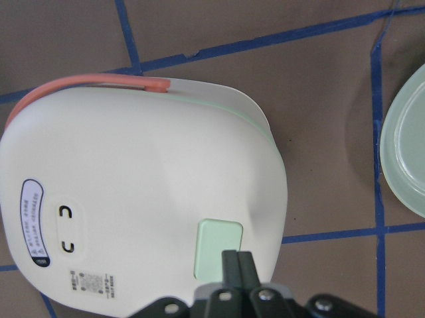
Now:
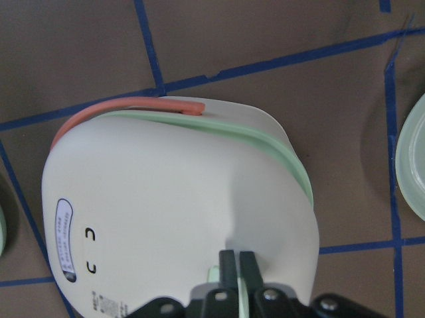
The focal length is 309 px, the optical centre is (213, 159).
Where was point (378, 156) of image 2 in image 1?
[363, 141]
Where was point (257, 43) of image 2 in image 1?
[238, 20]
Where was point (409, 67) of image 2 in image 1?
[396, 48]
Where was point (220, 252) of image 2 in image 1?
moved
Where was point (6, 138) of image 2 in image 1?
out of view
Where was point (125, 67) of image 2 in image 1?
[99, 45]
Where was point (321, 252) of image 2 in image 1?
[304, 240]
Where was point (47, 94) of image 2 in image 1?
[16, 73]
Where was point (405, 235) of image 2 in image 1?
[388, 223]
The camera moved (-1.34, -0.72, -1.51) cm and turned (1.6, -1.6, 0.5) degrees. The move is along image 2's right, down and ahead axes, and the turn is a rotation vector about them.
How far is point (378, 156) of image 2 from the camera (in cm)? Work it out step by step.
Match in image 1: (363, 141)
Lens distortion: small
Without the rotation = (363, 141) rotated by (-1.6, 1.6, -0.5) degrees = (373, 148)
Shift in y = 148 - 156 = -8 px, too small to triangulate
Depth ≈ 34.4 cm
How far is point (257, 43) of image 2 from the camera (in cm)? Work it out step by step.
Match in image 1: (238, 20)
Lens distortion: small
Without the rotation = (238, 20) rotated by (-1.6, 1.6, -0.5) degrees = (245, 30)
Shift in y = 30 - 43 = -13 px
Pixels from centre = 30 - 159 = -129 px
Depth = (focal length * move down - pixels from centre * move ahead) / shift = (309 * (-0.72) - (-129) * (-1.51)) / (-13) = (-222.48 - 194.79) / (-13) = -417.27 / (-13) = 32.1 cm
